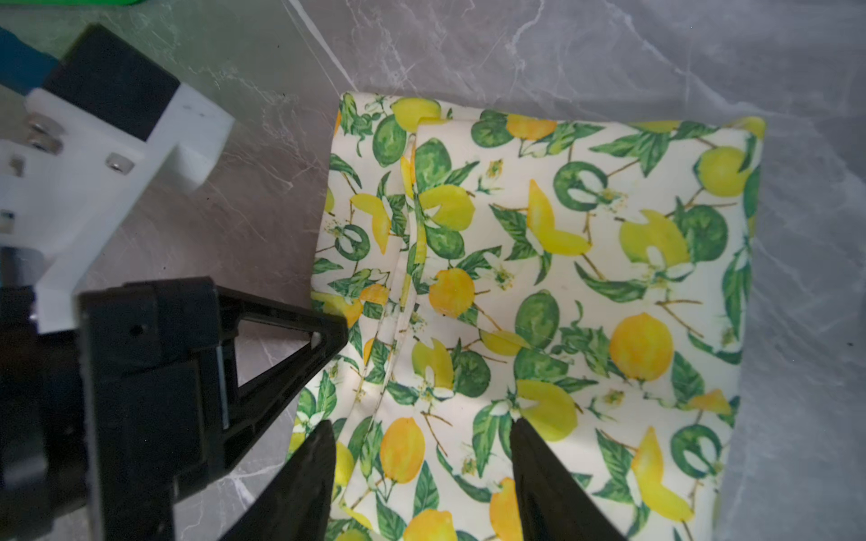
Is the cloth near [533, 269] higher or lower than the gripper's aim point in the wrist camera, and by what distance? 2.3 cm up.
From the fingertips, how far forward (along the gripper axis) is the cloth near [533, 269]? Approx. 6.3 cm.
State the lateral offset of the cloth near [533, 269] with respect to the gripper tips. 5.0 cm right.
